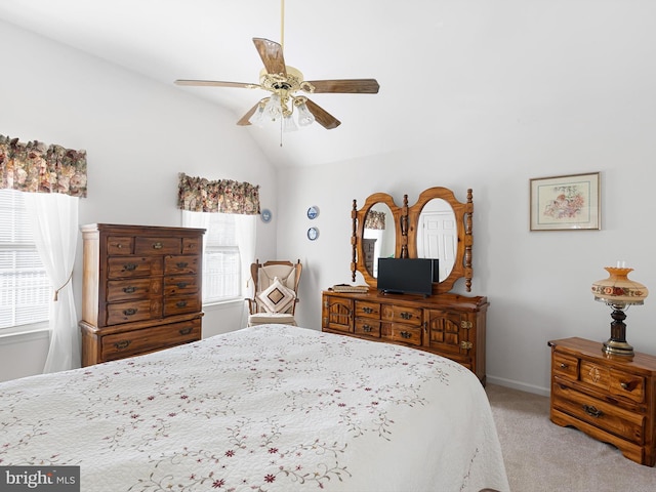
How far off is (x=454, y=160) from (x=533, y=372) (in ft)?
7.42

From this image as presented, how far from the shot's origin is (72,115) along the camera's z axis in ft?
10.2

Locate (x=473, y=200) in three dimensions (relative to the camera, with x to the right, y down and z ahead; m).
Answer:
(1.52, -0.48, 3.60)

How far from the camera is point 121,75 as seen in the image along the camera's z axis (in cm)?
344

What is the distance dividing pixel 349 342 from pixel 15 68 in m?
3.42

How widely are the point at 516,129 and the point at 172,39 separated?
3.25m

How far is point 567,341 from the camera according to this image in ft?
9.17

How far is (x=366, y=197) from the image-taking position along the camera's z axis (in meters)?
4.38

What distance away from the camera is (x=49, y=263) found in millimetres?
2943

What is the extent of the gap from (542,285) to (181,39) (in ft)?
12.9

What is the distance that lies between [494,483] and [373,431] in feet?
2.92

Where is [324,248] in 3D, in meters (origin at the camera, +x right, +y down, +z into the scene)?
(-0.05, 0.04, 4.75)

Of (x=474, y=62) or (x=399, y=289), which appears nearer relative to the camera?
(x=474, y=62)

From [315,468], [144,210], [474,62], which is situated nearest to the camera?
[315,468]

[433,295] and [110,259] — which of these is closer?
[110,259]

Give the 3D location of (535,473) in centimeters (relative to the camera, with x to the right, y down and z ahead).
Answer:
(127, 139, 211)

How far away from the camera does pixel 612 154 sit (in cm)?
292

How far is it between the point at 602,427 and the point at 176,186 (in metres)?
4.43

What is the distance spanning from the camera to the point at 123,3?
2.54 m

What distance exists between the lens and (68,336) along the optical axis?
304 cm

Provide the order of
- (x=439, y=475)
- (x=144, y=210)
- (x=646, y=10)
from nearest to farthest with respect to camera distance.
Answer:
(x=439, y=475)
(x=646, y=10)
(x=144, y=210)

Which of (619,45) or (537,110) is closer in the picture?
(619,45)

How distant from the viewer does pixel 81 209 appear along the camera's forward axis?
316 centimetres
